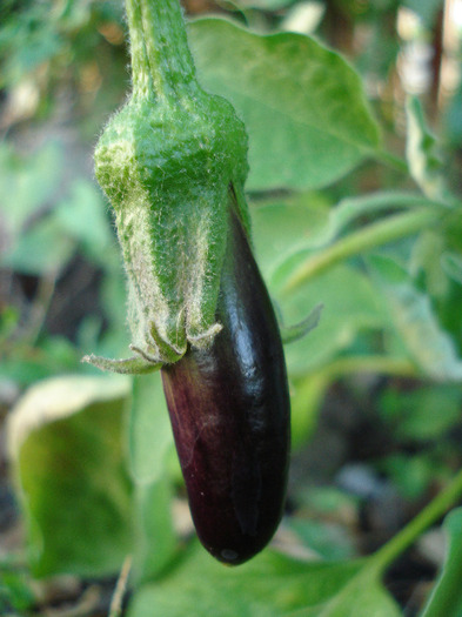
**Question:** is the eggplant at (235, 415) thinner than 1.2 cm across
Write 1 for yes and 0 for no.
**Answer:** 0

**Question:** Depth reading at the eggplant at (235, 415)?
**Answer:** 22 cm

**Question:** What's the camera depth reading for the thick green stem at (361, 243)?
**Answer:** 31 cm

